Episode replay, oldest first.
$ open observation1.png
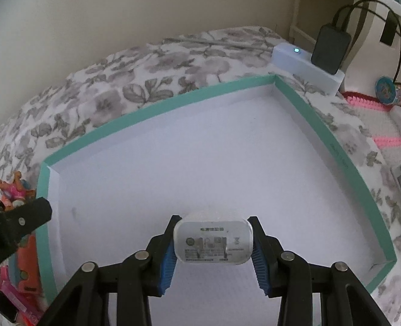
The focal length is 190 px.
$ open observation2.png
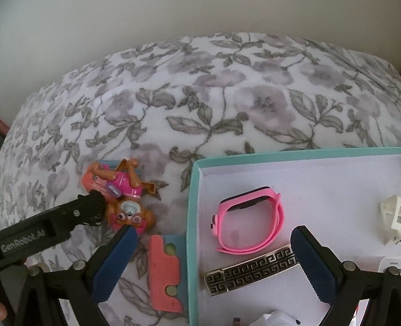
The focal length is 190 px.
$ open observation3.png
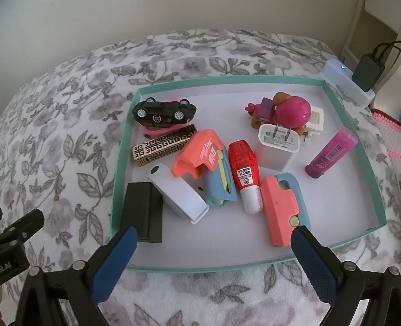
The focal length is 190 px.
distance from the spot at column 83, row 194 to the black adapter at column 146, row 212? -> 124 millimeters
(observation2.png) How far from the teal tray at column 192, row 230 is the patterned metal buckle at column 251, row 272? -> 56 millimeters
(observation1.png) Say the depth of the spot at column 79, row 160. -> 178 millimeters
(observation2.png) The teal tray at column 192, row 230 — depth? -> 134 millimeters
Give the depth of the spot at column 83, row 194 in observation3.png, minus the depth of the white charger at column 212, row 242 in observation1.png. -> 117 millimeters
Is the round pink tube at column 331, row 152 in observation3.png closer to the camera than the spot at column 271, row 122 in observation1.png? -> yes
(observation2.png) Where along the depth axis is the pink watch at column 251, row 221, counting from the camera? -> 149 millimeters
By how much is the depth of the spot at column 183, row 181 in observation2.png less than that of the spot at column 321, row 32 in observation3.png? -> 165 millimeters
